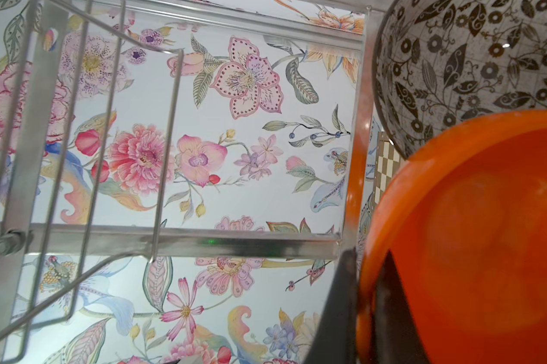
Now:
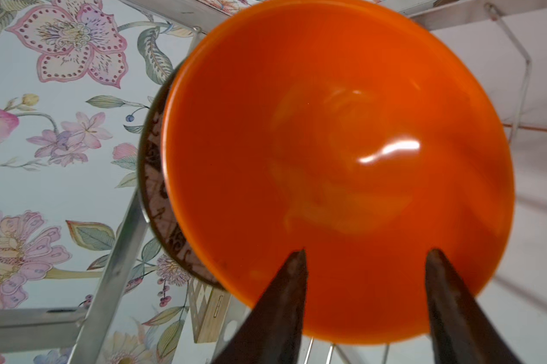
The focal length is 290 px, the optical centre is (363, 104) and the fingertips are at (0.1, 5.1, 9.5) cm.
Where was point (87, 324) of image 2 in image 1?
[342, 243]
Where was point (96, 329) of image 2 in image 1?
[348, 251]
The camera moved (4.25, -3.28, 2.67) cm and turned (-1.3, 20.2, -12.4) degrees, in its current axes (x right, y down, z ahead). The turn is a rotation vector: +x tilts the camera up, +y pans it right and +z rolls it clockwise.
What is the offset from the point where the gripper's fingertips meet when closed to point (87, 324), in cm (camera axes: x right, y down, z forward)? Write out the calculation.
Same point in image 1: (342, 243)
Lens distortion: small
With the camera's turn undone = (342, 243) rotated by (1.3, -20.2, 12.4) degrees = (200, 230)
Shift in x = 200 - 87 = 113 px
Pixels from centre = 200 - 363 = -163 px
Depth = (focal length · move right - pixels from centre · move ahead) / shift = (290 · 4.25 - (-163) · 2.67) / 113 = (1232.5 - (-435.21)) / 113 = 1667.71 / 113 = 14.8 cm
Right of the camera ≈ -14.1 cm
Down from the camera ≈ 10.6 cm
From the fingertips = (right, down, depth) - fingertips = (-14.1, 10.6, 14.8) - (0.1, 5.1, 9.5) = (-14.2, 5.5, 5.3) cm
Between the fingers? no
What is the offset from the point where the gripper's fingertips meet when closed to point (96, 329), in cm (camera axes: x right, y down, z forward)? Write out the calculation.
Same point in image 1: (348, 251)
Lens distortion: small
With the camera's turn undone = (348, 251) rotated by (1.3, -20.2, 12.4) degrees = (205, 239)
Shift in x = 205 - 96 = 109 px
Pixels from centre = 205 - 363 = -158 px
Depth = (focal length · move right - pixels from centre · move ahead) / shift = (290 · 4.25 - (-158) · 2.67) / 109 = (1232.5 - (-421.86)) / 109 = 1654.36 / 109 = 15.2 cm
Right of the camera ≈ -14.0 cm
Down from the camera ≈ 11.1 cm
From the fingertips = (right, down, depth) - fingertips = (-14.0, 11.1, 15.2) - (0.1, 5.1, 9.5) = (-14.1, 6.0, 5.7) cm
Between the fingers? no
